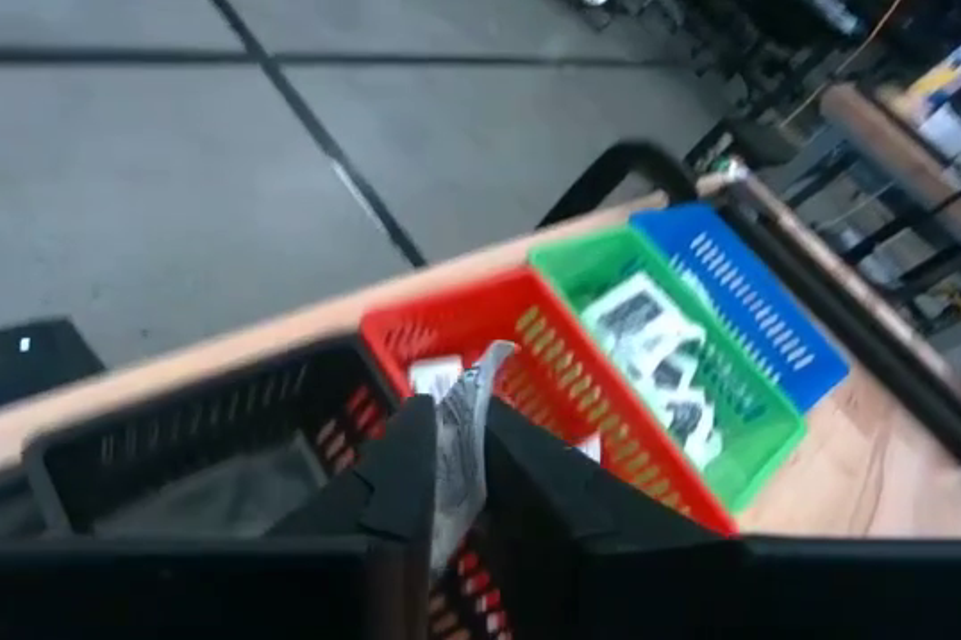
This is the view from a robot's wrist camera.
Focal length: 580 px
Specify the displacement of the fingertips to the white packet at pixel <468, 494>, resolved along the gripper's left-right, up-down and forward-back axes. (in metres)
right: 0.001 m, down: 0.003 m, back: 0.017 m
